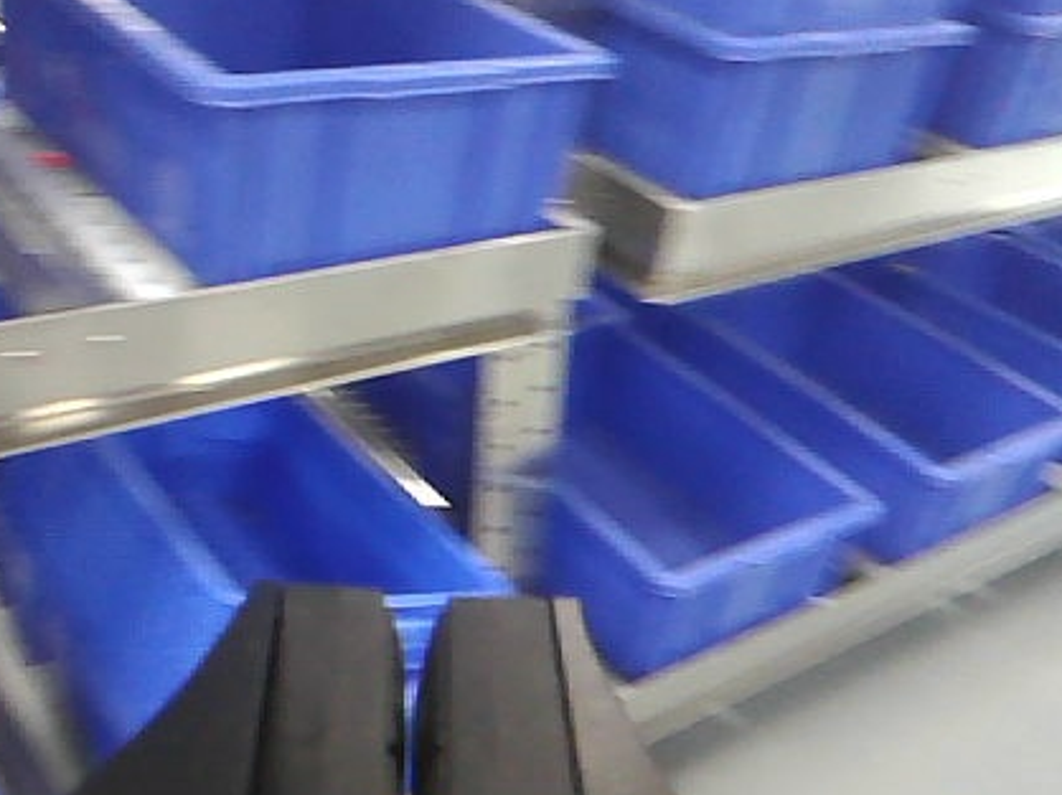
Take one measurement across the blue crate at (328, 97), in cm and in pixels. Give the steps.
Physical span ≈ 46.8 cm
Edge pixels: (16, 97), (585, 97)
Span in the image = 585 - 16 = 569 px
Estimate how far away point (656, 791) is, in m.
0.09
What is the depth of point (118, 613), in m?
1.04
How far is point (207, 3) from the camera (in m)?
1.37
